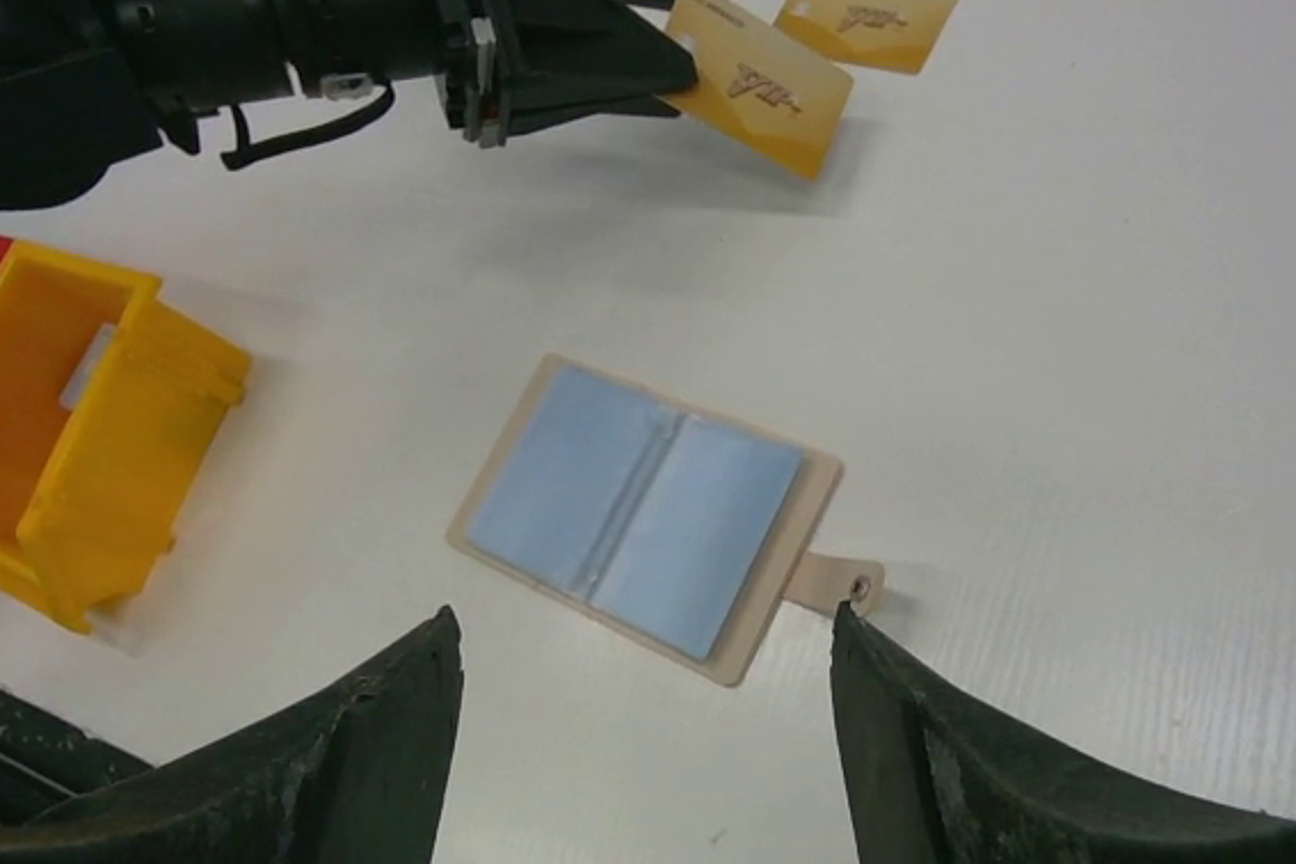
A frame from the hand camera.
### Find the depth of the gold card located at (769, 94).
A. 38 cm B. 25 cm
A

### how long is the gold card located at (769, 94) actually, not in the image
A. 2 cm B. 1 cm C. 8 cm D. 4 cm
C

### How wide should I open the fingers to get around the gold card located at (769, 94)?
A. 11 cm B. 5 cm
B

